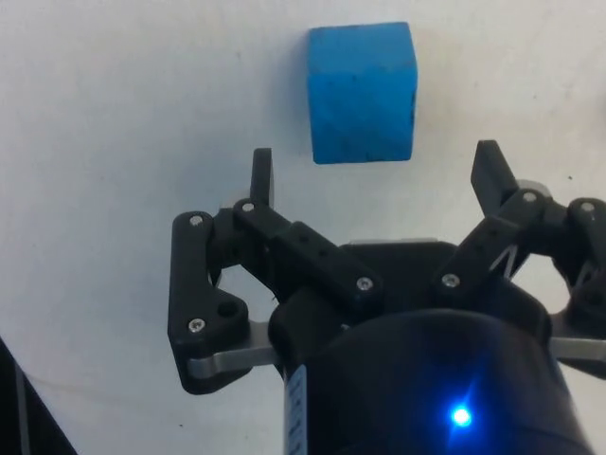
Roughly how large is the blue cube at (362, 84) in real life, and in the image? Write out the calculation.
Actual size ≈ 6.8 cm
Edge pixels: (359, 25), (366, 161)
Size in the image = √((366 − 359)² + (161 − 25)²) = 136 px
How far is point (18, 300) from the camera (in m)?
0.448
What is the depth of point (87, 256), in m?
0.413
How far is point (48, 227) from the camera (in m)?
0.396
